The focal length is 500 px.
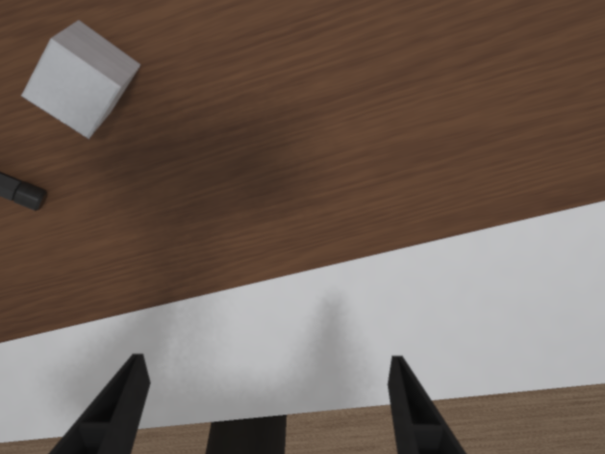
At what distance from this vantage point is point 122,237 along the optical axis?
221 millimetres

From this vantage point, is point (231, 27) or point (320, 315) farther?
point (320, 315)

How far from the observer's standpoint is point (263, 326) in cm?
25.3

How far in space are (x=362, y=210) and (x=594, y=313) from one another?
131 mm

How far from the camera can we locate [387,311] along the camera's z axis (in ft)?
0.803

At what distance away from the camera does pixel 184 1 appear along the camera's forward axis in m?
0.163

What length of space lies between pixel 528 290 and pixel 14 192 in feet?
0.746

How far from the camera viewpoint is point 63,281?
0.777 feet

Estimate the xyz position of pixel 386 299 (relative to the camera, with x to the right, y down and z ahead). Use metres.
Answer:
(0.040, 0.035, 0.240)

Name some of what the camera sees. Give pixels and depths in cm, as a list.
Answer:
- block (80, 78): 15.5 cm

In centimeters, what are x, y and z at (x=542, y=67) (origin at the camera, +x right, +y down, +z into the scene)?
(8.3, -5.5, 17.3)

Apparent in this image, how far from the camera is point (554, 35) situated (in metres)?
0.167

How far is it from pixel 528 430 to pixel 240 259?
2.029 m

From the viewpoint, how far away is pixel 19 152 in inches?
7.75

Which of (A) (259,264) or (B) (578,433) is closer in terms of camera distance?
(A) (259,264)

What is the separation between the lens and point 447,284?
0.234 m

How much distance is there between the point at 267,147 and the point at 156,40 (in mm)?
54

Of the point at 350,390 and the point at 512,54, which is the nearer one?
the point at 512,54
